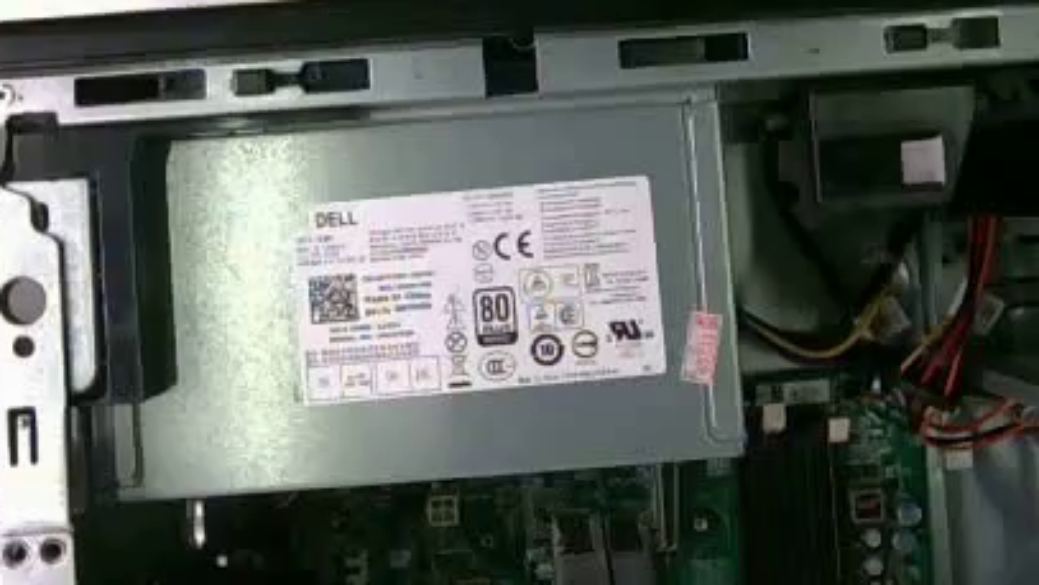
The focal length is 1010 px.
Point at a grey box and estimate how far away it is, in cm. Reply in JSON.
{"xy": [231, 430], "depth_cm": 21.3}
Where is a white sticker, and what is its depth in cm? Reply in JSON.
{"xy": [501, 287], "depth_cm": 21.5}
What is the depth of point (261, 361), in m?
0.21
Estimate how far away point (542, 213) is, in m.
0.22
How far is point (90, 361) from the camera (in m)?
0.20
